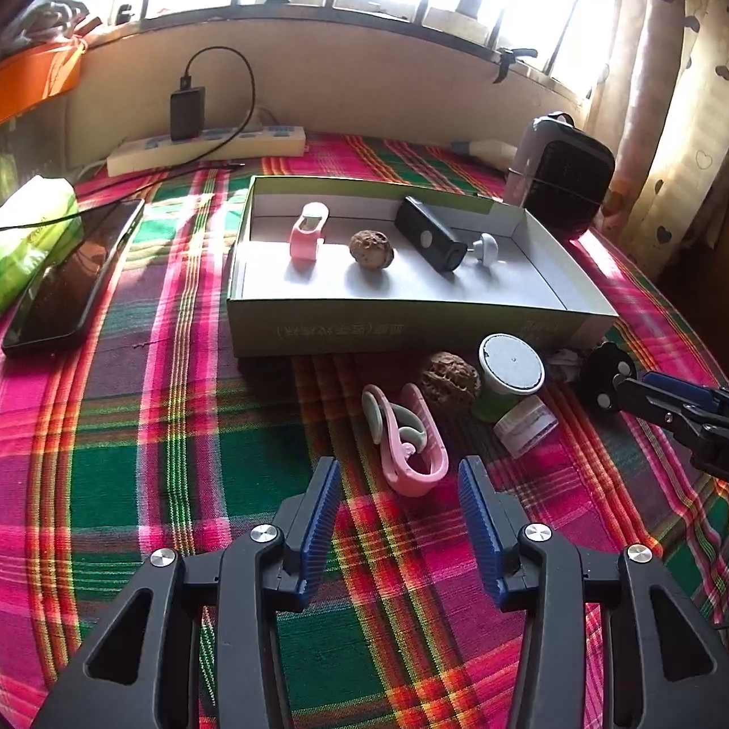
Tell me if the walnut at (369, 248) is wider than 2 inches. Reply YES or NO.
NO
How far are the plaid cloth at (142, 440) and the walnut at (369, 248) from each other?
6.4 inches
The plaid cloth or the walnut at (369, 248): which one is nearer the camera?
the plaid cloth
